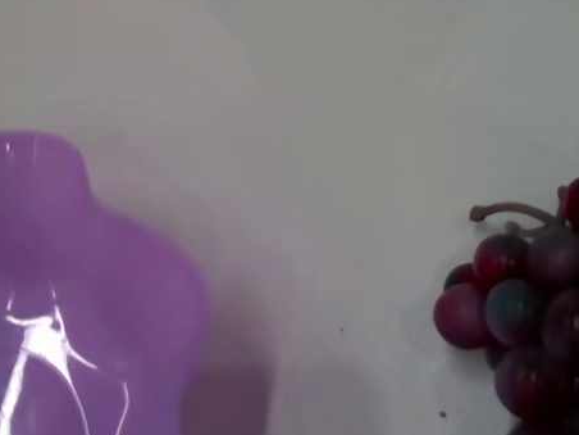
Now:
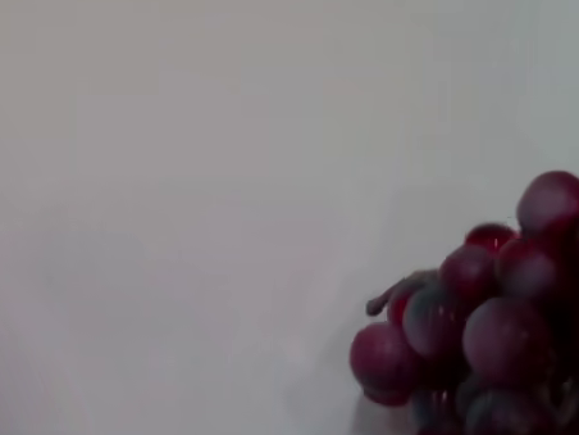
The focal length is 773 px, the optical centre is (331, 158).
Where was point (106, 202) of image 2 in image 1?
[262, 62]
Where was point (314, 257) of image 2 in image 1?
[462, 78]
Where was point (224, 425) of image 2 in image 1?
[410, 246]
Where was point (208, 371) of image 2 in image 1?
[386, 202]
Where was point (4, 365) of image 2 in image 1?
[220, 223]
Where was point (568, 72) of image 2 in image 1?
out of view
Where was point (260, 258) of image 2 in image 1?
[411, 89]
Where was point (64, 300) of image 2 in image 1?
[252, 160]
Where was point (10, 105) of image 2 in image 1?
out of view
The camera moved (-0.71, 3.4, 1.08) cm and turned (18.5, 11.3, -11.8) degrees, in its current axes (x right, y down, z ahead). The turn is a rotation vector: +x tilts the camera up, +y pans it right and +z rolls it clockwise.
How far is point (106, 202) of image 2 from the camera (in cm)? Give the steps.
Match in image 1: (262, 62)
Lens distortion: small
Corrected for the turn = (262, 62) rotated by (-18.5, -11.3, 11.8) degrees = (98, 285)
Parallax in y = 285 - 202 = 83 px
Pixels from centre = 285 - 158 = 127 px
Depth = (focal length * move down - pixels from centre * move ahead) / parallax = (773 * 3.4 - 127 * 1.08) / 83 = (2628.2 - 137.16) / 83 = 2491.04 / 83 = 30.0 cm
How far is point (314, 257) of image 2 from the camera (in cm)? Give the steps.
Match in image 1: (462, 78)
Lens distortion: small
Corrected for the turn = (462, 78) rotated by (-18.5, -11.3, 11.8) degrees = (297, 342)
Parallax in y = 342 - 257 = 85 px
Pixels from centre = 342 - 158 = 184 px
Depth = (focal length * move down - pixels from centre * move ahead) / parallax = (773 * 3.4 - 184 * 1.08) / 85 = (2628.2 - 198.72) / 85 = 2429.48 / 85 = 28.6 cm
